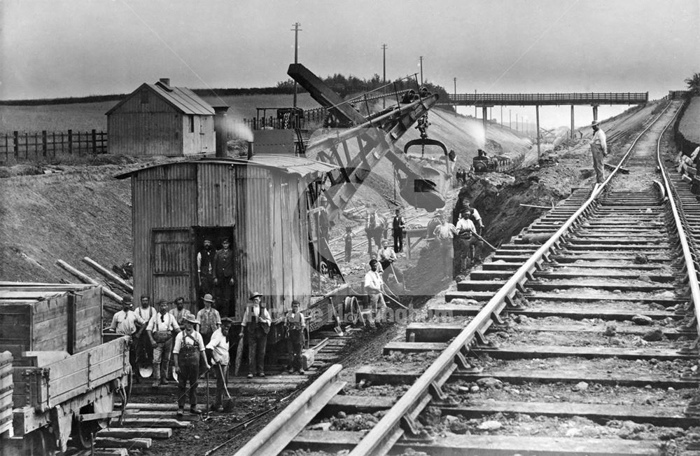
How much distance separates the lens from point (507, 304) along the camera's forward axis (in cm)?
975

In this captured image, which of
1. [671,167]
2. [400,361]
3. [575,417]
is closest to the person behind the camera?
[575,417]

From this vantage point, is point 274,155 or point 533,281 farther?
point 274,155

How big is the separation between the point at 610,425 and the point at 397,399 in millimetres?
1507

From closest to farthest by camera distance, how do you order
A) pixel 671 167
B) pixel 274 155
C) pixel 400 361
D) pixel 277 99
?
pixel 400 361 < pixel 274 155 < pixel 671 167 < pixel 277 99

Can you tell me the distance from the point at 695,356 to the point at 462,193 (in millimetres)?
26167

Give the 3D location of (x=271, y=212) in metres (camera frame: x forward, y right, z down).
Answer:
(16.41, -1.49, -0.29)

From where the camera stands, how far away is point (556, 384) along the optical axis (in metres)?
7.03

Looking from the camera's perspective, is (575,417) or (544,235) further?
(544,235)

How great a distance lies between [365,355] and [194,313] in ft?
13.6

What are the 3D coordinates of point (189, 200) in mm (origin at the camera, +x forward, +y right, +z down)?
(16453, -3070, -522)

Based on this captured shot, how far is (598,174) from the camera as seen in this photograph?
82.1 feet

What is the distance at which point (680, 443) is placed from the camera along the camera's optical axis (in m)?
5.60

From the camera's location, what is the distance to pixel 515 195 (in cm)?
2781

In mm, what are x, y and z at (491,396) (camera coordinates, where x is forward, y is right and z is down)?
(6695, 1102, 1312)

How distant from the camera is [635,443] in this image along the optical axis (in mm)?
5578

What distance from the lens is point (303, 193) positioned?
17609 millimetres

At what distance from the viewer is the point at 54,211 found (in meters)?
28.8

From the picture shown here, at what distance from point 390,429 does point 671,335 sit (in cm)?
408

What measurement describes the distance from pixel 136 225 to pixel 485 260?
6.95 metres

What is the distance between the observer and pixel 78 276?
23984mm

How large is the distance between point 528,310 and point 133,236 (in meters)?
9.50
